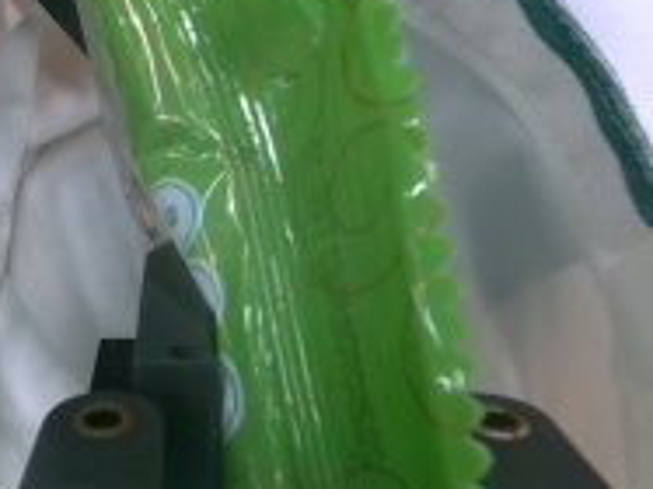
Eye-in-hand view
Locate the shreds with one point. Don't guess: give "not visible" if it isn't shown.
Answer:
not visible
Estimate the true distance between the spot at pixel (619, 396) and the spot at pixel (249, 5). Roughly is fine. Spell it out.
Answer:
ten centimetres
How far is the packet near (274, 99) from where the picture was taken? Roughly is fine. Spell it out. Don't guess: give "not visible" if it isn't shown.
Answer:
nine centimetres
